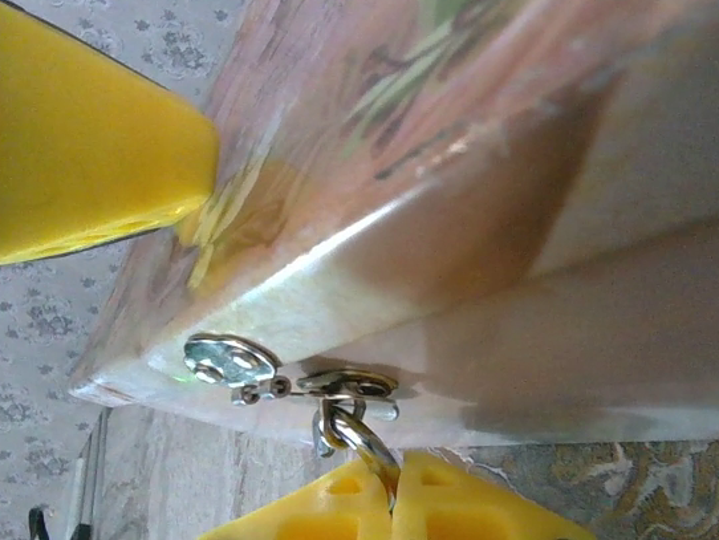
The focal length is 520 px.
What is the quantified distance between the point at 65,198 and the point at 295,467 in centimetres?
13.8

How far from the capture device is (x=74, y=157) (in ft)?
0.352

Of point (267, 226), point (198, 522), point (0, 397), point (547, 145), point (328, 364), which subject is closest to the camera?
point (547, 145)

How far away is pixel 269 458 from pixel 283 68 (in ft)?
0.590

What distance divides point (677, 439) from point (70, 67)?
136 mm

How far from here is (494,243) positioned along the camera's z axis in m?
0.044

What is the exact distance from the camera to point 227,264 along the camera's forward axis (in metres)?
0.069

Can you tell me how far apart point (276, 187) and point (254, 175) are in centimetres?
1.5

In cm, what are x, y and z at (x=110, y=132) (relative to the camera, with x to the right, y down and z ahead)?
(-5.0, -2.7, 10.6)

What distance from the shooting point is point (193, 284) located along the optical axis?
0.265 ft

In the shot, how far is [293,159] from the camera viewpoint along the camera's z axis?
63 mm

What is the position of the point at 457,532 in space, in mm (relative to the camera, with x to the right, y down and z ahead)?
(14, 37, 71)

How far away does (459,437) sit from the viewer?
12.0 cm

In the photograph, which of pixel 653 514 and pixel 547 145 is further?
pixel 653 514

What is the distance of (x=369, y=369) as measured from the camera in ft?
0.284

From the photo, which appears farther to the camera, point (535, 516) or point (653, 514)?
point (653, 514)

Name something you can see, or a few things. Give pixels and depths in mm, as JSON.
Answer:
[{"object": "silver hasp", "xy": [231, 357], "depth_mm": 75}]

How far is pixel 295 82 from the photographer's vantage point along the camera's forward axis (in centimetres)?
8.0
